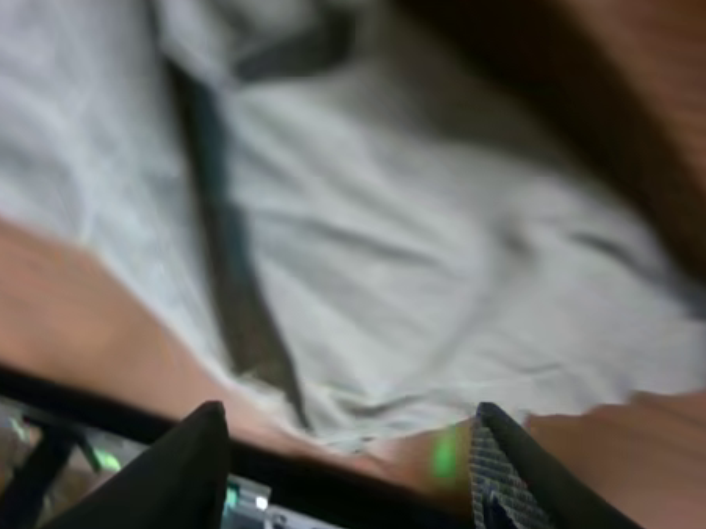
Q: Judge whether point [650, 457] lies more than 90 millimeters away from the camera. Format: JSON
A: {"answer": true}
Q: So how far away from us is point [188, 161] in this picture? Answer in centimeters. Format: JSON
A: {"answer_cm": 15.8}
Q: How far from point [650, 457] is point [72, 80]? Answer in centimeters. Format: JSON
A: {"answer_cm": 25.7}
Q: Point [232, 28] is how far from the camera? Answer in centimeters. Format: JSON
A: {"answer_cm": 12.6}
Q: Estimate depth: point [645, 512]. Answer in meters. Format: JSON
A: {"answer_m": 0.246}
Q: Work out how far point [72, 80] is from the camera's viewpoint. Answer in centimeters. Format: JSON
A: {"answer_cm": 14.8}
